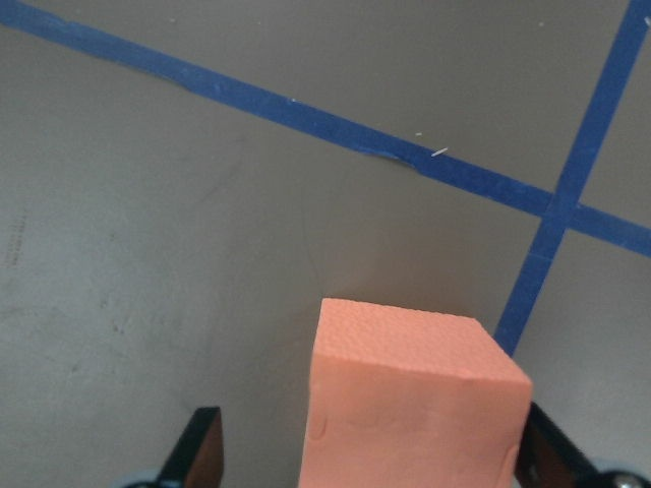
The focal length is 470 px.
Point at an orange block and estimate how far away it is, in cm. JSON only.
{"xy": [419, 402], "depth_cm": 12.3}
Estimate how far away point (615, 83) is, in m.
0.168
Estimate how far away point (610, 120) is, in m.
0.170
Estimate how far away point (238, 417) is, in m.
0.191
